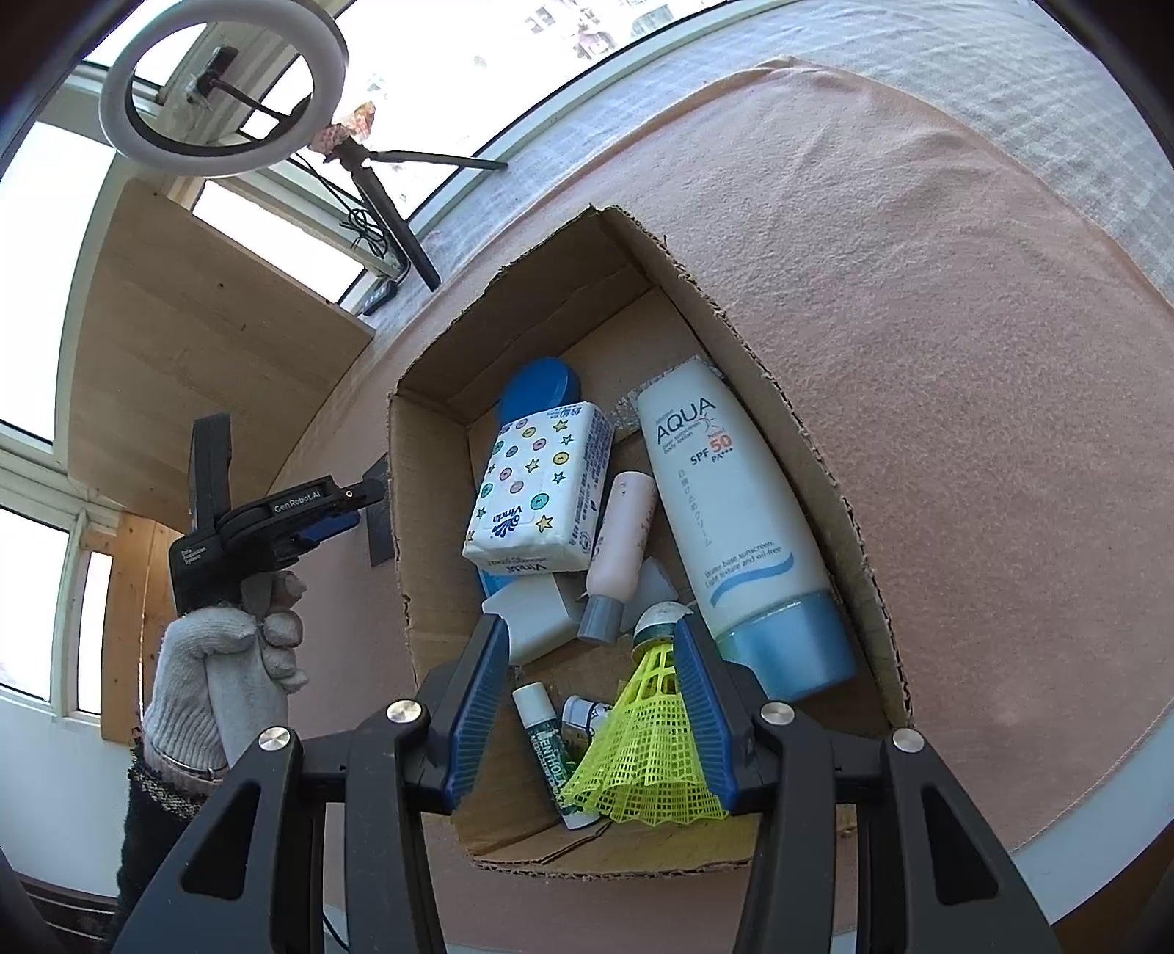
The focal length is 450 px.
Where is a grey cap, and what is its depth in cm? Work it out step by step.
Position in the image: (601, 617)
Edges: (596, 643), (607, 597)
Size in pixels = √((607 - 596)² + (643 - 597)²) = 47 px
Real size ≈ 1.8 cm
Depth = focal length · real size / size in pixels = 450 · 1.8 / 47 = 17.2 cm
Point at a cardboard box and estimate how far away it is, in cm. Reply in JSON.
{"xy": [601, 296], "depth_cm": 23.4}
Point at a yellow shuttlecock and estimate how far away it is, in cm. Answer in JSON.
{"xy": [642, 766], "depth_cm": 10.1}
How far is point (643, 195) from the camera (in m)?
0.27
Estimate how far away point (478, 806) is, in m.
0.16
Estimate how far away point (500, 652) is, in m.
0.11
